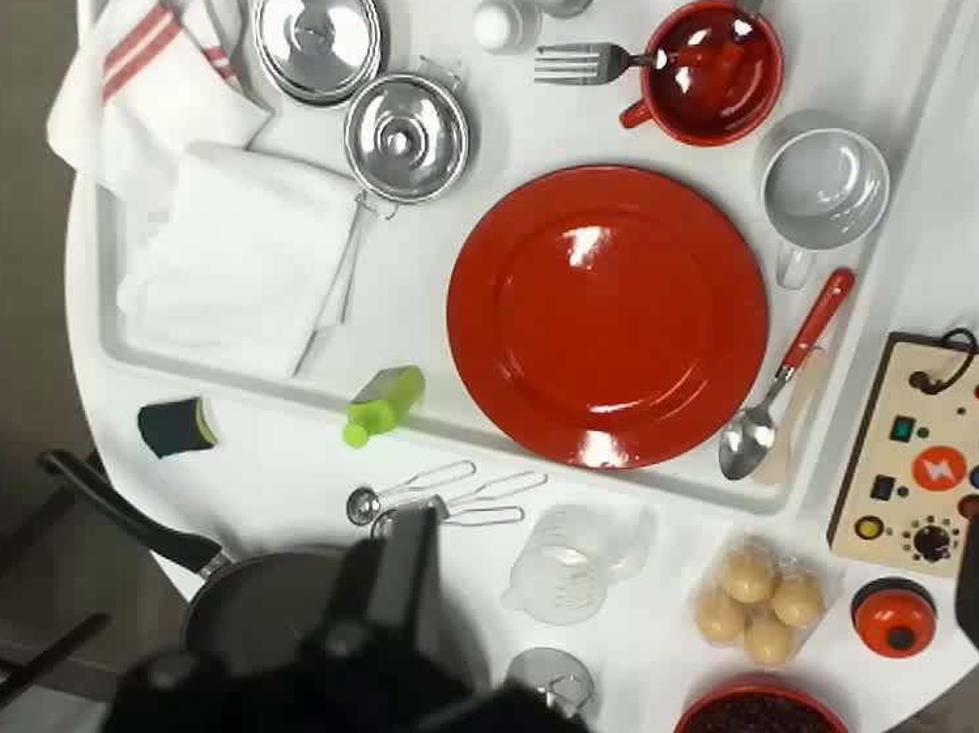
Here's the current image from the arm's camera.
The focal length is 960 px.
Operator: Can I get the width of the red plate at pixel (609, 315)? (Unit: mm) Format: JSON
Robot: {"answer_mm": 256}
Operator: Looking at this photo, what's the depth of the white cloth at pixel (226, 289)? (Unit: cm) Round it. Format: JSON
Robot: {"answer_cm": 80}
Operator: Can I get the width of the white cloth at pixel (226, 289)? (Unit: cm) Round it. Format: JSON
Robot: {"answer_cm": 16}
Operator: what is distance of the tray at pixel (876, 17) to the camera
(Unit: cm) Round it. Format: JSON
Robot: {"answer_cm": 65}
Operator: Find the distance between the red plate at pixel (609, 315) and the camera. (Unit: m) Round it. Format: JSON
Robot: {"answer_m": 0.78}
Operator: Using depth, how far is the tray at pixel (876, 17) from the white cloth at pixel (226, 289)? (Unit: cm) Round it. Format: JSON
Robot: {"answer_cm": 53}
